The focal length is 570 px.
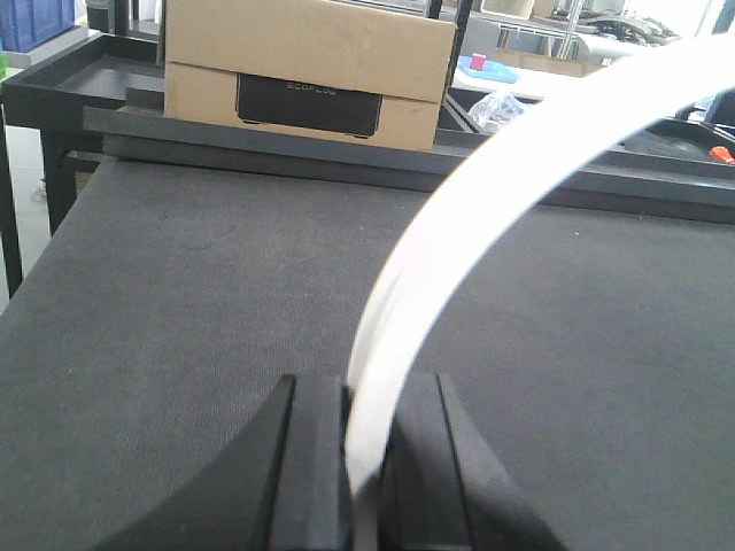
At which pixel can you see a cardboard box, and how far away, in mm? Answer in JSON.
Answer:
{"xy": [307, 62], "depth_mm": 921}

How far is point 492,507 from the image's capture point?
76 millimetres

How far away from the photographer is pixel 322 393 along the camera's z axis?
102mm

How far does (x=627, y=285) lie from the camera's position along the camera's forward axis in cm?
85.8

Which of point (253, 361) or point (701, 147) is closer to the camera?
point (253, 361)

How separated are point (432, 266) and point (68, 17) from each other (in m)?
1.871

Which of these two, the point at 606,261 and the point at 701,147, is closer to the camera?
the point at 606,261

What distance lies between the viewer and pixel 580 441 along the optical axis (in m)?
0.554

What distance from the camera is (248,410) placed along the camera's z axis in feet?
1.680

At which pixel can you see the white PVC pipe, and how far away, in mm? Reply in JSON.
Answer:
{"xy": [459, 217], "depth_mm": 90}

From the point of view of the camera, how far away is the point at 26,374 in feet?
1.674

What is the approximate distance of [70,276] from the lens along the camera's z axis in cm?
64.5

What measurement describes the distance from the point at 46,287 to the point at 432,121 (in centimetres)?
65.7

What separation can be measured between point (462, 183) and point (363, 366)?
35 mm

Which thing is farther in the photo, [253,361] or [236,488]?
[253,361]

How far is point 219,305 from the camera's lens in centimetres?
64.1

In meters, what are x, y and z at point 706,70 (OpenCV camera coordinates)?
(0.053, -0.027, 0.086)

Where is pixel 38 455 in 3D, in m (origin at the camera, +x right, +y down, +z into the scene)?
(-0.244, 0.158, 0.440)

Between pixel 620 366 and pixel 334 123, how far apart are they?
0.581 metres
